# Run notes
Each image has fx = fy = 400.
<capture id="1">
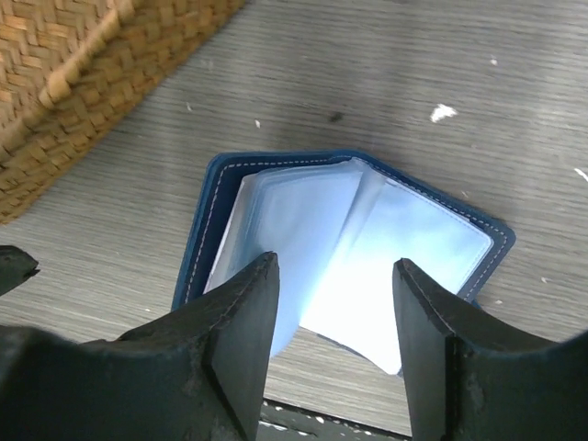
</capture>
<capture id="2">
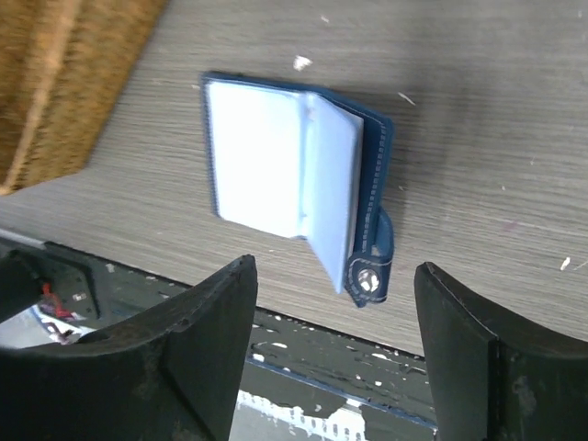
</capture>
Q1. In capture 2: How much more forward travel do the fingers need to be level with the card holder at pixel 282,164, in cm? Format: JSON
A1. {"answer_cm": 10.2}

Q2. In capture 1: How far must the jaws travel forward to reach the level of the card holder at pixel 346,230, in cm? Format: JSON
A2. {"answer_cm": 3.6}

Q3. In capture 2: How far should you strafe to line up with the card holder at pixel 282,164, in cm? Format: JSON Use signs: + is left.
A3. {"left_cm": 3.5}

